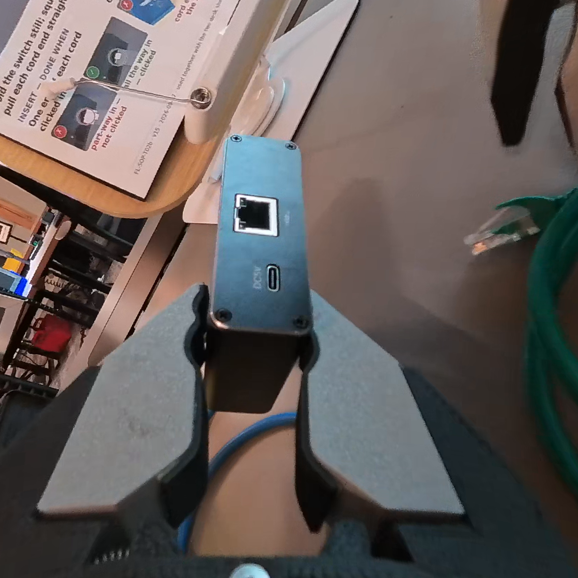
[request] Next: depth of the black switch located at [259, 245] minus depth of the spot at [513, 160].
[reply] -6.2 centimeters
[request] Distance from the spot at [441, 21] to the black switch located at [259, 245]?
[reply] 22.5 centimeters
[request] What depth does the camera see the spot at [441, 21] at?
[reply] 25.4 centimeters
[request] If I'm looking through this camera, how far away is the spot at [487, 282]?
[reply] 15.7 centimeters
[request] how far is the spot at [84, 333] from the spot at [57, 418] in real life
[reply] 384.0 centimeters
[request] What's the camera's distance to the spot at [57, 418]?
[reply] 7.3 centimeters
